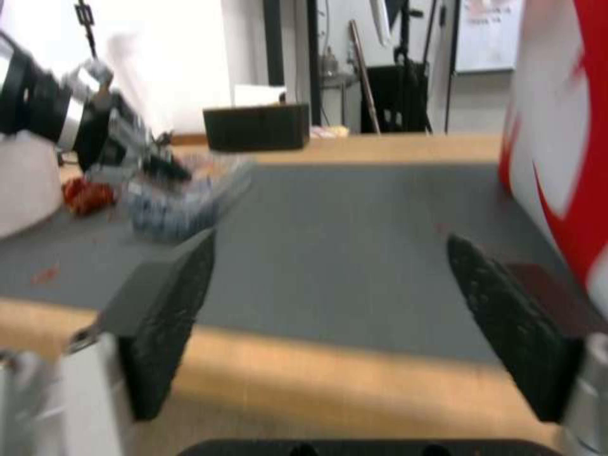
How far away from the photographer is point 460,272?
0.386 ft

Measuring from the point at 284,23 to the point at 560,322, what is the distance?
3.551 ft

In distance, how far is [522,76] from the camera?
0.932 ft

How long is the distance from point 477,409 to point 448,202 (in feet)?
0.82

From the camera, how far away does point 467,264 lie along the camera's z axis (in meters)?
0.11

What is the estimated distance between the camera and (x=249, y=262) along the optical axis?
0.29 metres

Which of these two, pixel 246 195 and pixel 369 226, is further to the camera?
pixel 246 195

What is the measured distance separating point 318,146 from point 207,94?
0.35 meters

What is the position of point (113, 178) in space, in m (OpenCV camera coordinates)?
(-0.237, -0.050, 0.377)

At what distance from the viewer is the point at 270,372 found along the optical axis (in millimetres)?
185

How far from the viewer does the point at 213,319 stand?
230 millimetres

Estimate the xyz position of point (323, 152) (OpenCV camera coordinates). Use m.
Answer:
(0.038, -0.124, 0.644)

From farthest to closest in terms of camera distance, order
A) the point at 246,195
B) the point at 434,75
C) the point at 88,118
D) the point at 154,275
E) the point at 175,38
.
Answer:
1. the point at 434,75
2. the point at 175,38
3. the point at 246,195
4. the point at 88,118
5. the point at 154,275

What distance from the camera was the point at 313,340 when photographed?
0.20 m

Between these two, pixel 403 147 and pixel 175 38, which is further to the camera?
pixel 175 38

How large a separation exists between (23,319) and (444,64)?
2667 millimetres

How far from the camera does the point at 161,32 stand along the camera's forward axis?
826 mm

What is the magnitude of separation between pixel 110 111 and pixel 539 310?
1.361 ft

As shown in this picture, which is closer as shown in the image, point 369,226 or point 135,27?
point 369,226

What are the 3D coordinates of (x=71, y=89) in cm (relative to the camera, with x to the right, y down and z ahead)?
(-26.6, -12.2, 34.7)

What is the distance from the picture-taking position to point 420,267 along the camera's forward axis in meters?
0.26

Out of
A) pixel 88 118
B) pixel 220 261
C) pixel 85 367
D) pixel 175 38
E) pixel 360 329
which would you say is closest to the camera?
pixel 85 367

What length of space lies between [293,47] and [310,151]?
581mm
